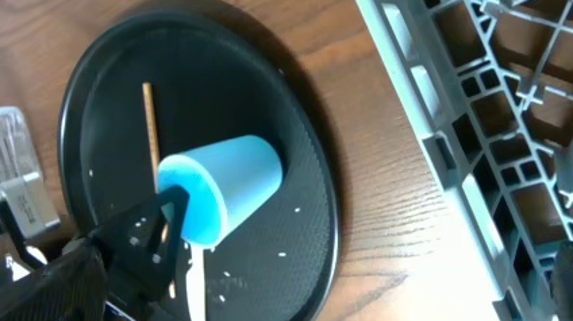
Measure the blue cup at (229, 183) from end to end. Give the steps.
Physical span ≈ 8.1 cm
Edge pixels: (189, 202), (279, 160)
Span in the image = sqrt((279 - 189)^2 + (202 - 160)^2) = 99 px
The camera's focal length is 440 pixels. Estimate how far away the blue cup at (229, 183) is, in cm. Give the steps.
Distance = focal length * physical span / span in the image = 440 * 8.1 / 99 = 36.0 cm
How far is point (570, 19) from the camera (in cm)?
27.2
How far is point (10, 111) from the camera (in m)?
0.547
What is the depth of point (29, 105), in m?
0.556
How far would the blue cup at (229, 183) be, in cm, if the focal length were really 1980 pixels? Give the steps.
Distance = focal length * physical span / span in the image = 1980 * 8.1 / 99 = 162.0 cm
